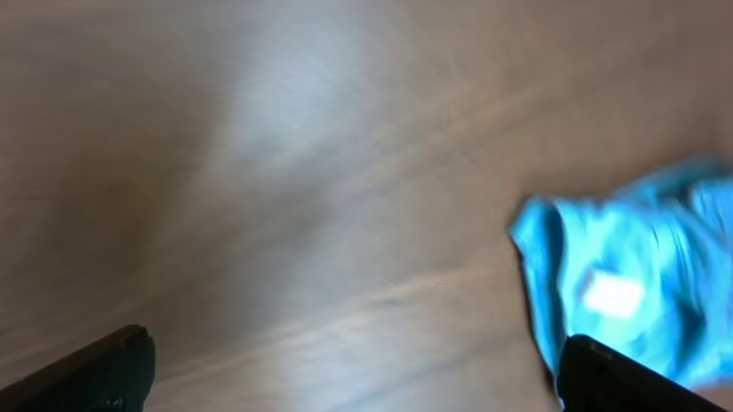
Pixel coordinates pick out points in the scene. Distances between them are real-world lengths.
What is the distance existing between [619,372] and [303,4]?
243 millimetres

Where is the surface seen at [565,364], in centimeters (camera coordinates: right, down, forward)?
(4.4, 3.5, 9.6)

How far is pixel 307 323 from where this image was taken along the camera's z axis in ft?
0.941

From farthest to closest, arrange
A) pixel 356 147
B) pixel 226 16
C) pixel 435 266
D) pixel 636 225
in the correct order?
pixel 636 225 → pixel 435 266 → pixel 356 147 → pixel 226 16

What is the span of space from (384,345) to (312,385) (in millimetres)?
57

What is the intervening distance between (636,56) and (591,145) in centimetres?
7.7

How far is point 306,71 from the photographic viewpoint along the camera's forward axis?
0.257m

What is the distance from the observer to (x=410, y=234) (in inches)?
11.70

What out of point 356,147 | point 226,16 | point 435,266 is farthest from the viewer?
point 435,266

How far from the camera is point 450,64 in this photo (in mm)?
283

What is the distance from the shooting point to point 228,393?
28.0cm

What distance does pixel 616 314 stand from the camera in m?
0.337

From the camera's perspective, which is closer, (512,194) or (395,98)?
(395,98)

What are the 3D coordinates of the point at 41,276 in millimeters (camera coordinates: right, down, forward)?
(-184, 40, 235)

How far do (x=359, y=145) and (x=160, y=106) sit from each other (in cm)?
12.0

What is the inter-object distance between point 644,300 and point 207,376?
333 mm

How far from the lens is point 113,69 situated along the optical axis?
22.7 cm

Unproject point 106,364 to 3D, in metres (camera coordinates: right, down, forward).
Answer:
(-0.048, 0.029, 0.078)

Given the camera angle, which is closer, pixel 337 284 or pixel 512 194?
pixel 337 284

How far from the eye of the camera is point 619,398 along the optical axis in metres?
0.076

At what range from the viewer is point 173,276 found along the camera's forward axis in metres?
0.256

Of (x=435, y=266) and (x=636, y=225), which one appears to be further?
(x=636, y=225)

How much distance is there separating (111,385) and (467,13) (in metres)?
0.282
